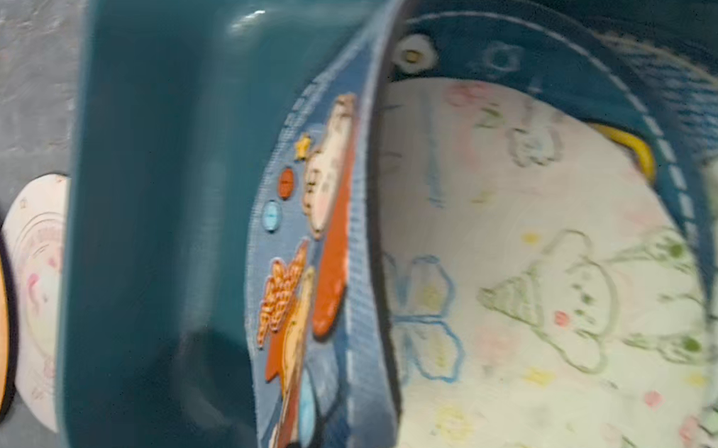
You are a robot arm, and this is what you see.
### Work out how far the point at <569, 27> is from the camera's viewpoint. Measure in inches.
6.3 in

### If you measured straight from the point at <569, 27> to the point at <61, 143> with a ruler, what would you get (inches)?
12.7 in

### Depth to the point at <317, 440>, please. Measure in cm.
8.4 cm

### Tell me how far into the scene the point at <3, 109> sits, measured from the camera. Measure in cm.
35.5 cm

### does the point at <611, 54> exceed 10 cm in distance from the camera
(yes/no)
yes

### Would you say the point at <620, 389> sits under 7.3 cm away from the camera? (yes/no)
no

